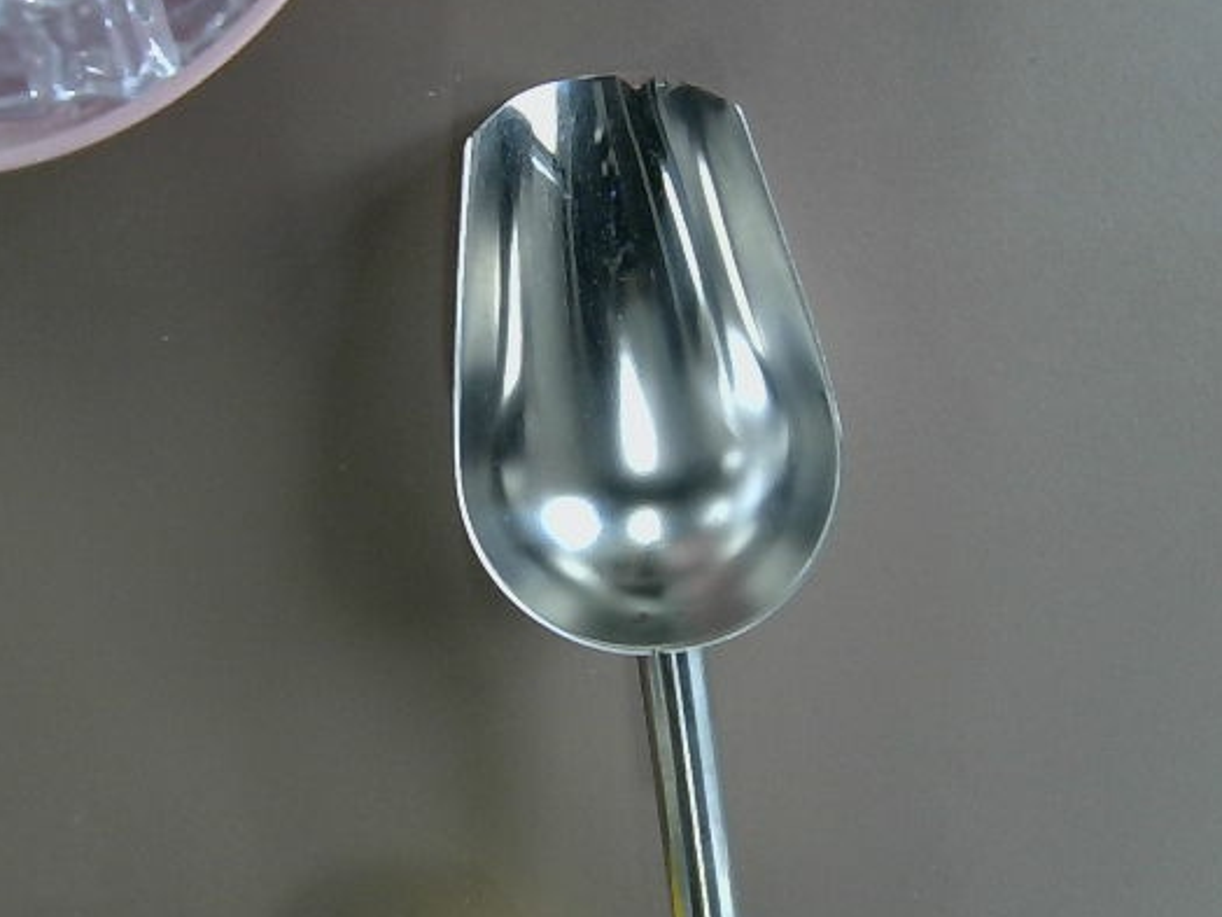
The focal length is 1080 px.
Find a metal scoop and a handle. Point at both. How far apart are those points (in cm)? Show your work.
Metal scoop: at (647, 428), depth ~ 28.7 cm
Handle: at (677, 698), depth ~ 28.0 cm
Gap across the image ~ 7.1 cm
Depth gap = 28.7 - 28.0 = 0.7 cm
Total distance = sqrt(gap across the image**2 + depth gap**2) = sqrt(7.1**2 + 0.7**2) = 7.1 cm
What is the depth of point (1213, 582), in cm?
32.9
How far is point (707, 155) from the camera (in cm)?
27.2
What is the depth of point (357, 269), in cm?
29.5
